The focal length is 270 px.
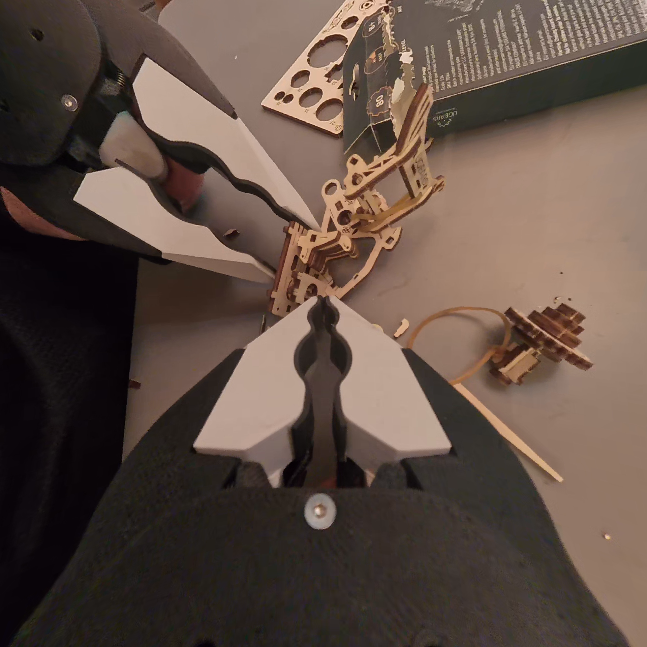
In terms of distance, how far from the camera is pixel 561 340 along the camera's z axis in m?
0.105

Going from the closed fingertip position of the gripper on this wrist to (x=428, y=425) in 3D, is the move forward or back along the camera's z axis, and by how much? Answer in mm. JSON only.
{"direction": "back", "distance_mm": 83}

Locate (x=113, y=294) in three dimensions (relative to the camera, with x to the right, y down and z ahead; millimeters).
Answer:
(-170, -23, 219)

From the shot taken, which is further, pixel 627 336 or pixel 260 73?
pixel 260 73

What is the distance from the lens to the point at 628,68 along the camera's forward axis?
13.4 centimetres

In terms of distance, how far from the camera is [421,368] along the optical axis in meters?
0.087

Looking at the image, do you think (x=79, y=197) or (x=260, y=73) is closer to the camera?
(x=79, y=197)

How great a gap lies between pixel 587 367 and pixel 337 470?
4.50 inches

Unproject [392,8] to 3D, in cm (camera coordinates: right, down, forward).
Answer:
(4.4, -20.2, 17.4)

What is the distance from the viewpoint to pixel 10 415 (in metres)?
0.139

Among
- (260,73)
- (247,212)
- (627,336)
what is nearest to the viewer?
(627,336)

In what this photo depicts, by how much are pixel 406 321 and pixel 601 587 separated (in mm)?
123

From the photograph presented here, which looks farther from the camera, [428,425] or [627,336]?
[627,336]

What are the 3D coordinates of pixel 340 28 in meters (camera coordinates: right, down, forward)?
(0.014, -0.244, 0.225)

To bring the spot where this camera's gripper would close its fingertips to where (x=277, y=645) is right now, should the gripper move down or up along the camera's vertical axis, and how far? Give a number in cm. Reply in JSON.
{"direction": "down", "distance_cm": 5.8}

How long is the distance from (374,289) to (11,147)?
171mm

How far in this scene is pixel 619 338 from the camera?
11.8 centimetres

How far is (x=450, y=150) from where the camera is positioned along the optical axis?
6.62 inches

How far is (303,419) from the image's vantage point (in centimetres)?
7.1

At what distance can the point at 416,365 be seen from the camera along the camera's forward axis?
0.088 meters

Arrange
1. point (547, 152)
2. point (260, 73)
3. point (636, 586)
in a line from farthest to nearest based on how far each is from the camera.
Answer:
point (260, 73), point (547, 152), point (636, 586)

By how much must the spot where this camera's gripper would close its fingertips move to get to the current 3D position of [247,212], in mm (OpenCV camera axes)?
(-58, -70, 54)

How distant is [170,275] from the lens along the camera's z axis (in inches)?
8.38

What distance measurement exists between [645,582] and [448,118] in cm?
22.4

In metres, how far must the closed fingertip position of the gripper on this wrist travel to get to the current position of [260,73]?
0.240

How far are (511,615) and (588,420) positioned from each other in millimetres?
113

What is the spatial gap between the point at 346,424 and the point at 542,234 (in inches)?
5.72
